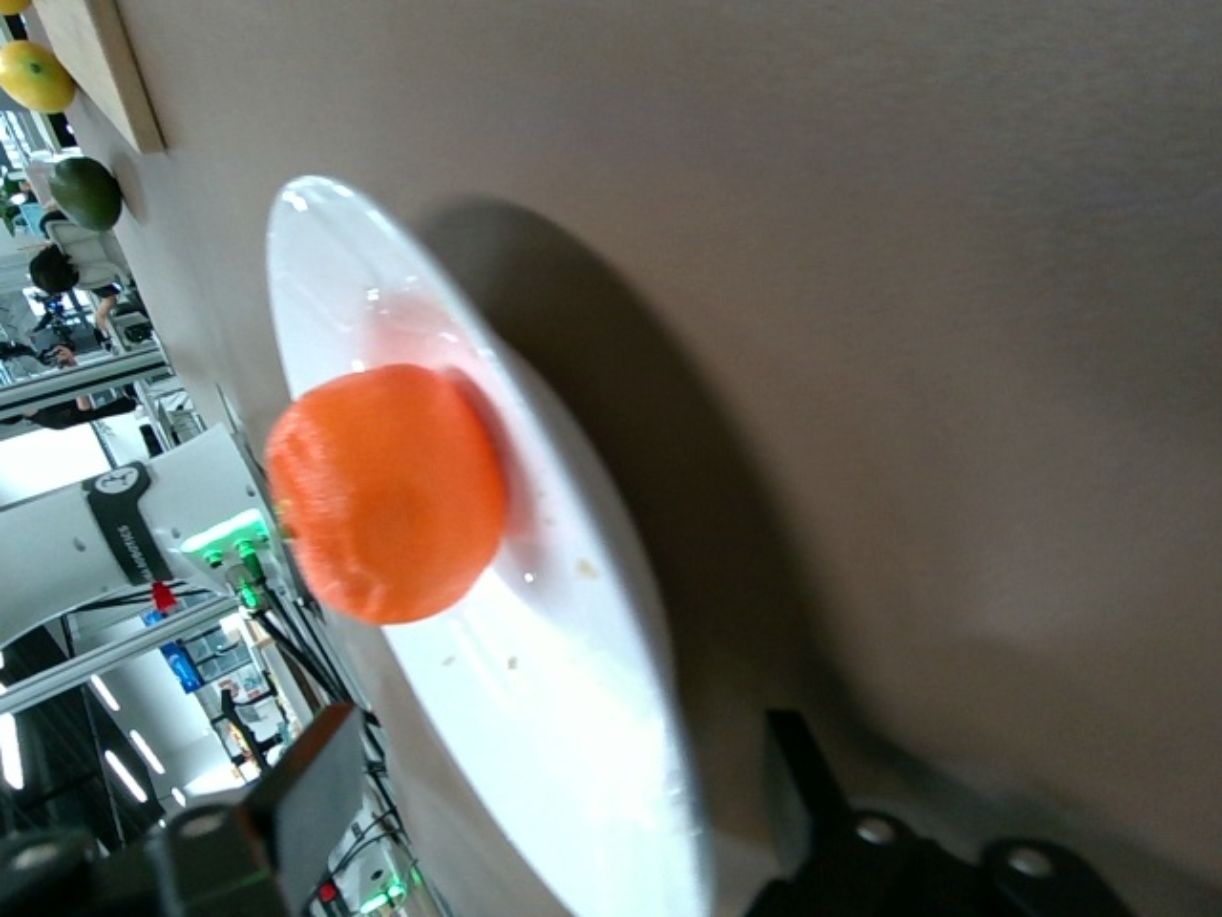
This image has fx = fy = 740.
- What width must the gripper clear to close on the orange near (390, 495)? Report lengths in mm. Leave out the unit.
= 64
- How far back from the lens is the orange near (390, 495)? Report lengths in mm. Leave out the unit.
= 184
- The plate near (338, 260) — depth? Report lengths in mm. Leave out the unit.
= 192
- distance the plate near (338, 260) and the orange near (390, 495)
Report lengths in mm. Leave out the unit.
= 64
